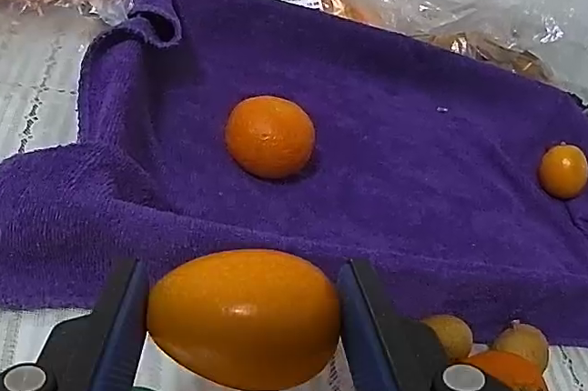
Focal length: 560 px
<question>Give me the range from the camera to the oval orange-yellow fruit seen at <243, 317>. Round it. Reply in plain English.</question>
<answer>I'd say 0.10 metres.</answer>
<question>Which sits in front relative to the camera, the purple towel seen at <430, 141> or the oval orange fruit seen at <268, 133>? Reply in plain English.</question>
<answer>The oval orange fruit is nearer the lens.</answer>
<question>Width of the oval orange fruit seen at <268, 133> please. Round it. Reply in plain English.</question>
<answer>About 0.04 metres.</answer>
